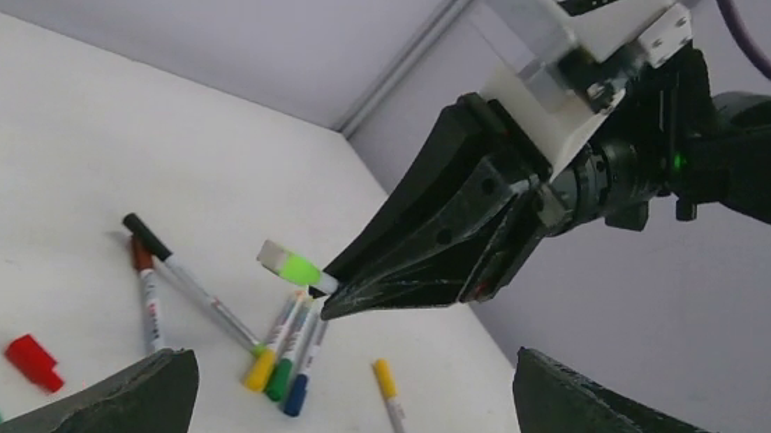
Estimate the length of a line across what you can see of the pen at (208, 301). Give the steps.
Real span ≈ 13.7 cm
Edges: (125, 216), (256, 350)
Span in pixels = √((256 - 125)² + (350 - 216)²) = 187 px
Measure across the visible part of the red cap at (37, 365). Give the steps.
Real span ≈ 3.4 cm
Edges: (13, 341), (60, 387)
Span in pixels = √((60 - 13)² + (387 - 341)²) = 66 px
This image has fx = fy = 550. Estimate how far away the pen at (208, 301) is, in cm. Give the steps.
Distance = focal length · real span / span in pixels = 550 · 13.7 / 187 = 40.3 cm
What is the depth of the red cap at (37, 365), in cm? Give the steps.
Distance = focal length · real span / span in pixels = 550 · 3.4 / 66 = 28.3 cm
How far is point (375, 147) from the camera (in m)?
0.934
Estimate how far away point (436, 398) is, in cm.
57.2
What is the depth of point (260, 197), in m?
0.593
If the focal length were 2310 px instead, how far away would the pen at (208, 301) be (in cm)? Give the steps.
Distance = focal length · real span / span in pixels = 2310 · 13.7 / 187 = 169.2 cm
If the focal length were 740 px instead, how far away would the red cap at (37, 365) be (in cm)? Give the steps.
Distance = focal length · real span / span in pixels = 740 · 3.4 / 66 = 38.1 cm
